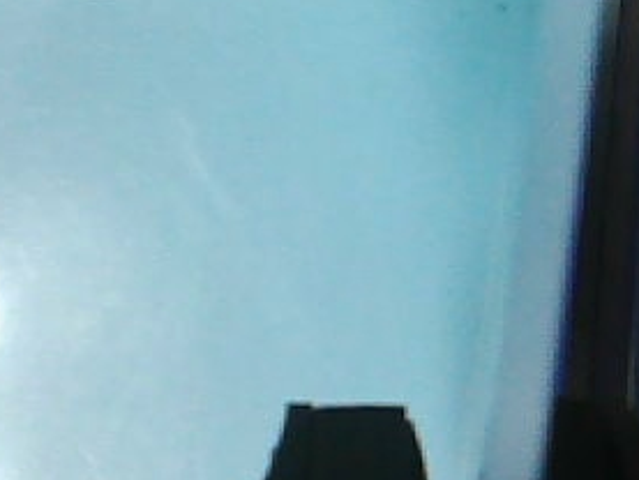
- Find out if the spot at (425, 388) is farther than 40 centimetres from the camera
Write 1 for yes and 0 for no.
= 0
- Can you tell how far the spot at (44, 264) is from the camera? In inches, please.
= 8.6
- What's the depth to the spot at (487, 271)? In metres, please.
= 0.234
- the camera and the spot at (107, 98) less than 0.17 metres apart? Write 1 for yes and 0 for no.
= 0
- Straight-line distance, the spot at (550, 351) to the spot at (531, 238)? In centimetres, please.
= 1.0
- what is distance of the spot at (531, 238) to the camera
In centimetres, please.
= 9.3
